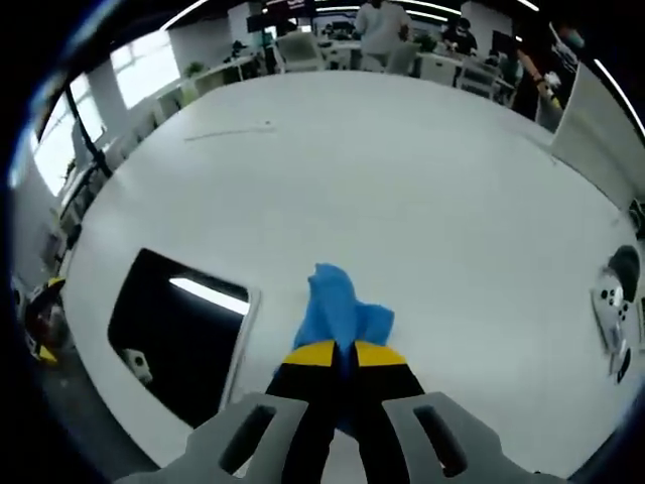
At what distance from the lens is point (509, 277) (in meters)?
0.180

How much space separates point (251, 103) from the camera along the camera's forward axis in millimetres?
485

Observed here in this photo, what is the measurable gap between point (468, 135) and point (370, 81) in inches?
16.46

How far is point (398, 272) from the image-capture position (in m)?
0.194

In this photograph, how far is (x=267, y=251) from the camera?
0.213 m

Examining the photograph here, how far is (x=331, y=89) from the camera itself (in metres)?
0.495

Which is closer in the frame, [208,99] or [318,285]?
[318,285]

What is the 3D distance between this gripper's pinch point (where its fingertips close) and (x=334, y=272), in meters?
0.041

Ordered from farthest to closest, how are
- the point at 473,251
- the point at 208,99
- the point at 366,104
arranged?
the point at 208,99 > the point at 366,104 > the point at 473,251

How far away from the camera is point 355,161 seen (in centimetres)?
28.6

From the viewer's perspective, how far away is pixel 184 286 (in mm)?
189

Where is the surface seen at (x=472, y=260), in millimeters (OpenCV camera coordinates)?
(150, 15, 195)

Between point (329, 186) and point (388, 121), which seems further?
point (388, 121)

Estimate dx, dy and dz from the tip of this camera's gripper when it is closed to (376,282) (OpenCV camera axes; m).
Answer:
(0.028, -0.023, 0.062)

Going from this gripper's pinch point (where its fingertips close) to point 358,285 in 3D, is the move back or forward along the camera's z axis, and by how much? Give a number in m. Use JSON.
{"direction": "forward", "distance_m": 0.062}

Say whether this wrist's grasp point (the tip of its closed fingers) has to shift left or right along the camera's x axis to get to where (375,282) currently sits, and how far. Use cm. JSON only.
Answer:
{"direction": "right", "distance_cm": 2.7}

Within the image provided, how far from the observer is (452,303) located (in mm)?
174

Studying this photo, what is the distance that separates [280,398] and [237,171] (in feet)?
1.048

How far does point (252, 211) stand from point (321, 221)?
0.090 meters

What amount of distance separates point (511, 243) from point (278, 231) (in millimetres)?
290

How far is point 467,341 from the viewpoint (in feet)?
0.501

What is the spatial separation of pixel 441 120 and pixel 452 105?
17.8 cm

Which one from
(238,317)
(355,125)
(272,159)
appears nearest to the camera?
(238,317)

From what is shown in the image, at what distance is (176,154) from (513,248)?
66.7cm

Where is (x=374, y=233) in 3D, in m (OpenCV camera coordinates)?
(0.042, -0.014, 0.219)

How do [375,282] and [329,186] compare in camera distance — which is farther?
[329,186]

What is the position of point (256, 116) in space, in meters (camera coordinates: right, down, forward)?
(-0.186, -0.314, 0.416)
